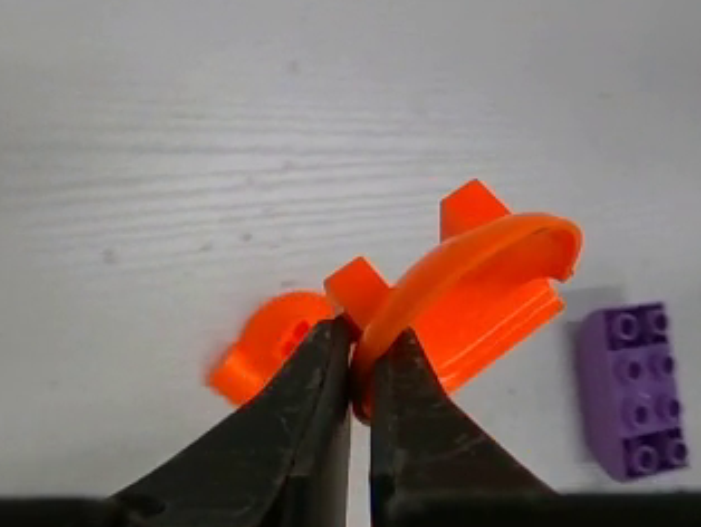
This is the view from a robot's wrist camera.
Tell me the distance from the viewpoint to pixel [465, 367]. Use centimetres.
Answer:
15.5 centimetres.
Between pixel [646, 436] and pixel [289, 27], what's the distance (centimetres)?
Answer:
19.5 centimetres.
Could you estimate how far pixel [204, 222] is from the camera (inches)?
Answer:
11.0 inches.
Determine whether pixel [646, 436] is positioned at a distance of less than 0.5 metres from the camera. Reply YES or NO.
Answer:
YES.
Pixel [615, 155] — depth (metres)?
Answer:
0.349 metres.
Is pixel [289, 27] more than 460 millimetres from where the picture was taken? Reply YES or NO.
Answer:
NO.
